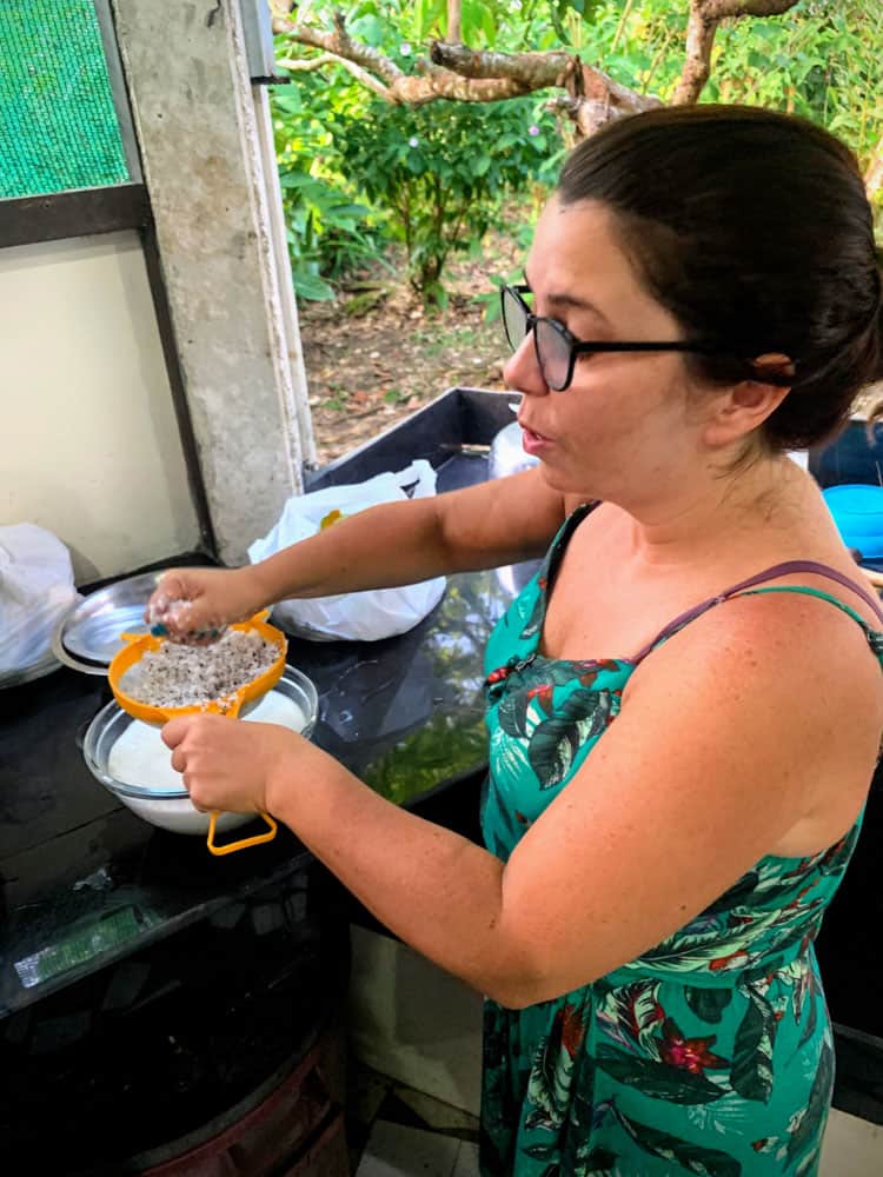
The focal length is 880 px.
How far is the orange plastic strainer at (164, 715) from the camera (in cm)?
122.5
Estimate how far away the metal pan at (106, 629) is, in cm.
160.8
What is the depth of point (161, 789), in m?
1.12
